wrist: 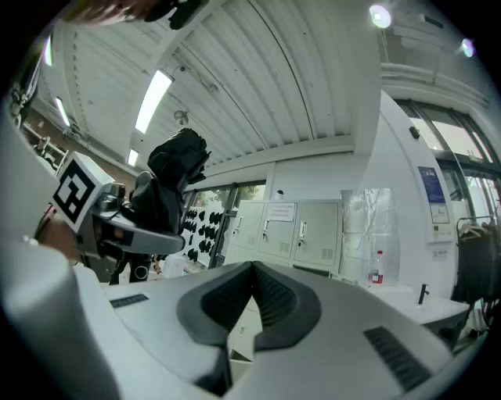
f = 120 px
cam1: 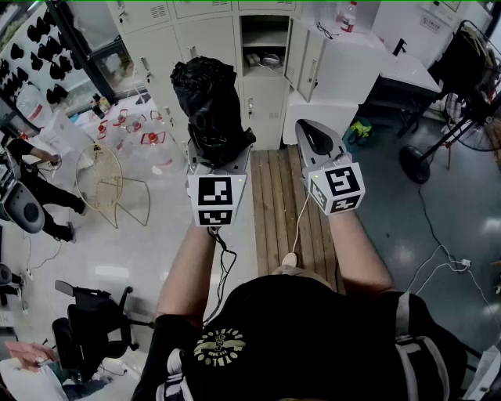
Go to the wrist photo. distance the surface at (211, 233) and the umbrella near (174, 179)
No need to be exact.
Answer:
Approximately 8 feet
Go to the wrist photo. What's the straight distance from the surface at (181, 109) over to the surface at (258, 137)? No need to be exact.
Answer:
Approximately 4 feet
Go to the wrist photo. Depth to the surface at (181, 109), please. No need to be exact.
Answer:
Approximately 3 feet
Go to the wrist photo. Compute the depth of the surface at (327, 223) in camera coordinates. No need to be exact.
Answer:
Approximately 2 feet
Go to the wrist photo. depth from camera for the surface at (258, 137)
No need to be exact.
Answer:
Approximately 5 feet
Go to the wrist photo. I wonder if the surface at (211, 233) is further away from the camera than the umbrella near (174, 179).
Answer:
Yes
